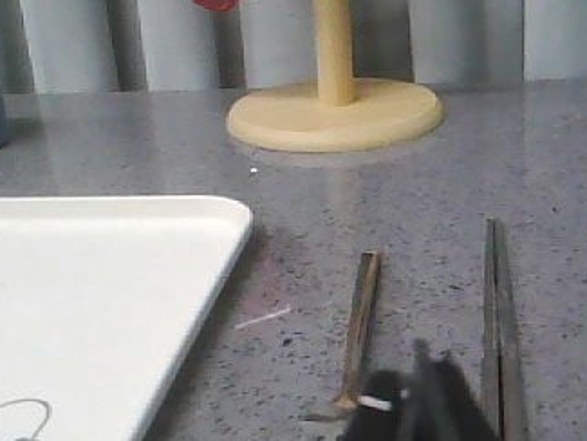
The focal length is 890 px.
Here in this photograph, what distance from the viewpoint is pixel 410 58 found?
69.4 centimetres

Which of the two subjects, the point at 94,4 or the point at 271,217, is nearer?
the point at 271,217

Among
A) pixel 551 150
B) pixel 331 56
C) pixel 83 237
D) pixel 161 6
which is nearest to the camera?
pixel 83 237

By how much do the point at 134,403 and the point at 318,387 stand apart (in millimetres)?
62

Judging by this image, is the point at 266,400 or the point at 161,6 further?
the point at 161,6

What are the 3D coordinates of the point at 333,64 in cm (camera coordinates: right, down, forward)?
(2.7, -10.5, 59.8)

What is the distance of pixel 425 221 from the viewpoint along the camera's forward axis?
436 millimetres

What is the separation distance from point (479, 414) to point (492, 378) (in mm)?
213

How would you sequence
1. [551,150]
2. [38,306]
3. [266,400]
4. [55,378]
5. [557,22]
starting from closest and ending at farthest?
[266,400] < [55,378] < [38,306] < [551,150] < [557,22]

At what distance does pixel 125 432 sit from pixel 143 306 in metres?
0.106

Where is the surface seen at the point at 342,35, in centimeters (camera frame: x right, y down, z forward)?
(3.2, -12.4, 59.2)

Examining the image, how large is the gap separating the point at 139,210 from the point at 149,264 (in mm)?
54

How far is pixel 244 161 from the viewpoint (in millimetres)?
545

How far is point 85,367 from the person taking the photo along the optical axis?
337mm

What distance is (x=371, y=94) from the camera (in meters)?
0.627

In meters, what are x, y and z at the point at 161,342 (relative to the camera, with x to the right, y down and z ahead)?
(-0.049, 0.046, 0.348)

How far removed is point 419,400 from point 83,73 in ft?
2.164

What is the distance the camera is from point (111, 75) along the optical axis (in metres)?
0.732

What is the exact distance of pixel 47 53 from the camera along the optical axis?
2.349 feet

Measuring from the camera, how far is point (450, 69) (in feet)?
2.242

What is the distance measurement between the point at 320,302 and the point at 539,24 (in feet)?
1.269

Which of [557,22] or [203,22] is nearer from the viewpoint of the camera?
[557,22]

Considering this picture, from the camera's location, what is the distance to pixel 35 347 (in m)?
0.355
